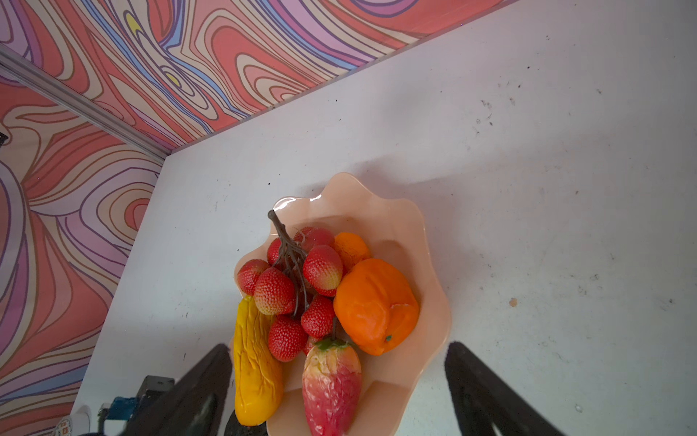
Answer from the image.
In camera coordinates, the point at (297, 287) has a depth of 9.8 inches.
Of the point at (260, 162) and the point at (451, 191), the shallower in depth is the point at (451, 191).
The camera is separated from the point at (189, 346) by 15.9 inches.
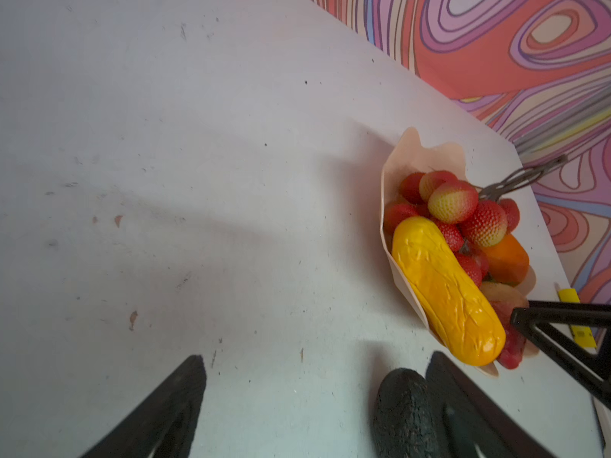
In camera coordinates, the point at (89, 299) has a depth of 6.2 inches.
Of the point at (140, 416) and the point at (579, 105), the shallower in depth is the point at (140, 416).
The camera is separated from the point at (426, 134) by 17.7 inches.
